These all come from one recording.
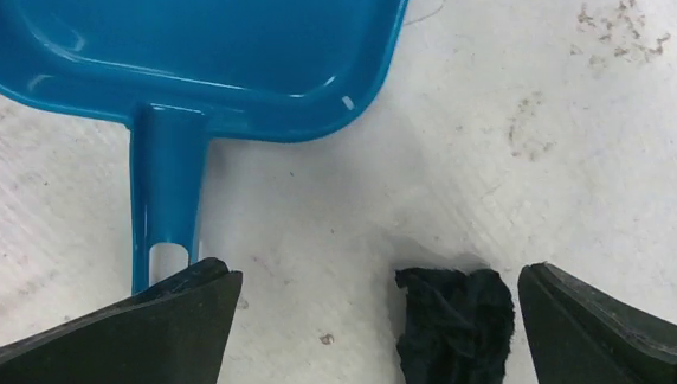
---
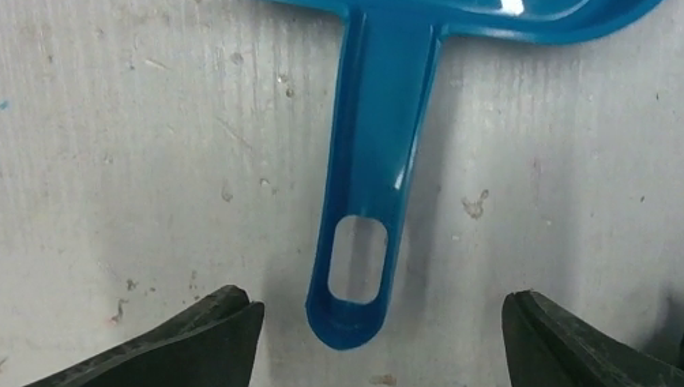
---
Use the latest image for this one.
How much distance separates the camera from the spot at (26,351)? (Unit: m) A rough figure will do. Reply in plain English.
0.18 metres.
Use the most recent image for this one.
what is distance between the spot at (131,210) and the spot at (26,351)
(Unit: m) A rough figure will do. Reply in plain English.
That's roughly 0.06 metres.
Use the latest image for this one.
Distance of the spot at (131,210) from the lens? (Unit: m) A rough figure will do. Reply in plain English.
The depth is 0.17 metres.
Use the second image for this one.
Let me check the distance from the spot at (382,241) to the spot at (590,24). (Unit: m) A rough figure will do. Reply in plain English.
Around 0.07 metres, point to point.
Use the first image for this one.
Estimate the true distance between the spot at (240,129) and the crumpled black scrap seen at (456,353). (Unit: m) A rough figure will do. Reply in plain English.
They're about 0.12 metres apart.
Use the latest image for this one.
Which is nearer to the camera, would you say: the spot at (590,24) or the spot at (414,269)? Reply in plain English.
It looks like the spot at (590,24) is nearer.
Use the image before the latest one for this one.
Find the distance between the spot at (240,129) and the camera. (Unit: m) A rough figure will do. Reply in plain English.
It's 0.16 metres away.
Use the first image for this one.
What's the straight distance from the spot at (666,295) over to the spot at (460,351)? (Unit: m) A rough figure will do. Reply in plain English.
They're about 0.10 metres apart.
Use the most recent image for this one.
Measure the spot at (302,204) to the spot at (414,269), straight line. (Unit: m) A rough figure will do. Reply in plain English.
Just about 0.03 metres.
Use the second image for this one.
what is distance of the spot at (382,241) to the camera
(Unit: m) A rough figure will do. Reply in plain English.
0.16 metres.
